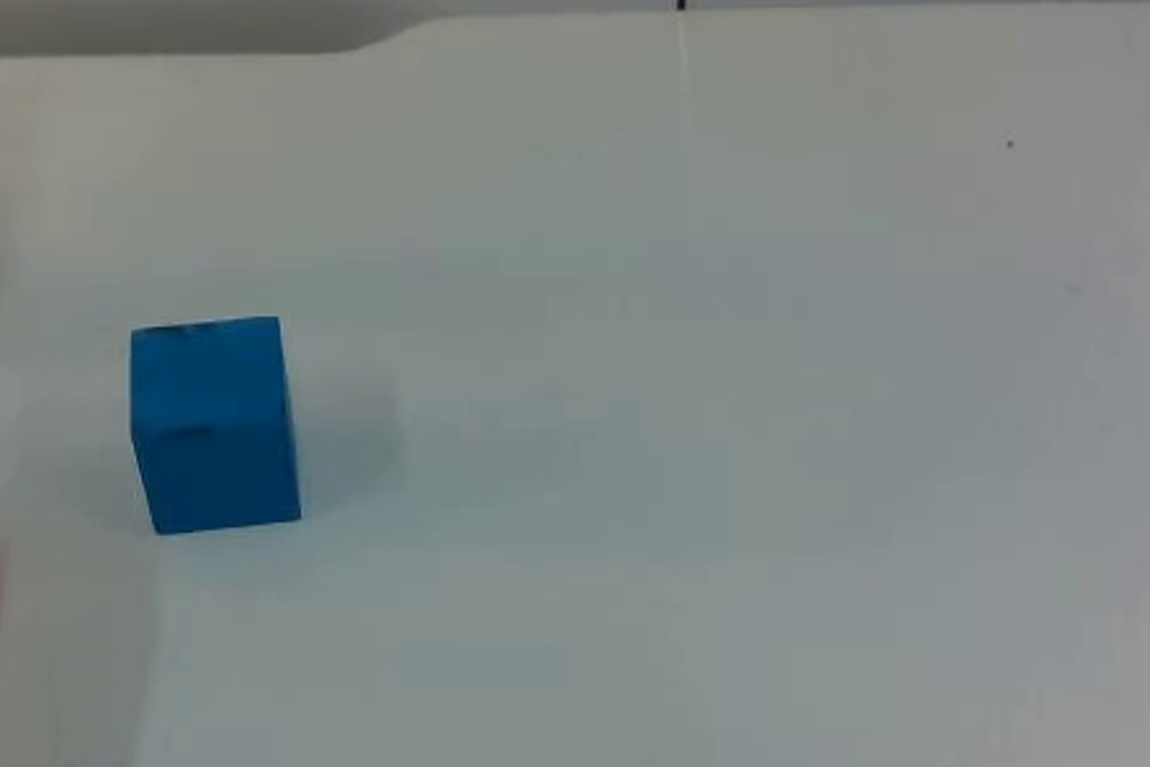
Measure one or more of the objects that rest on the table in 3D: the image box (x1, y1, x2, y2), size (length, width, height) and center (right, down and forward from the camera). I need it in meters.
- blue cube: [131, 317, 301, 533]; [0.049, 0.047, 0.050]; [-0.118, 0.017, 0.517] m

